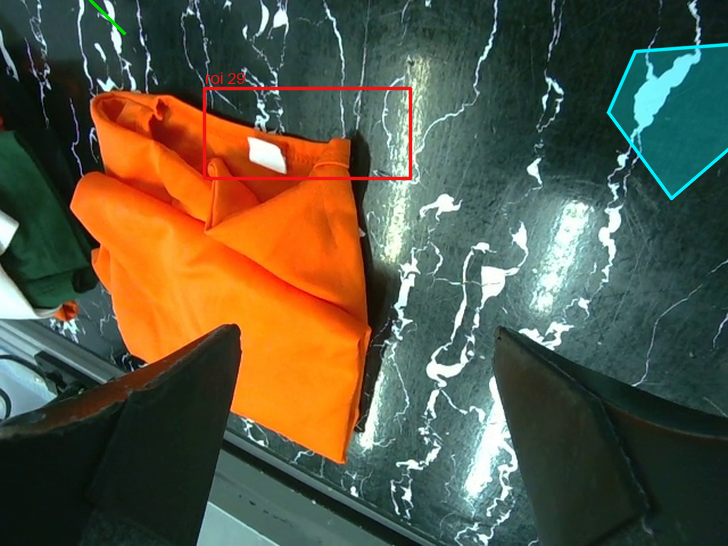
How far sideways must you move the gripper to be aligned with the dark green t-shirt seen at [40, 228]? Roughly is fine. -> 25cm left.
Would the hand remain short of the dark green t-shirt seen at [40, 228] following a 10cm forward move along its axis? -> Yes.
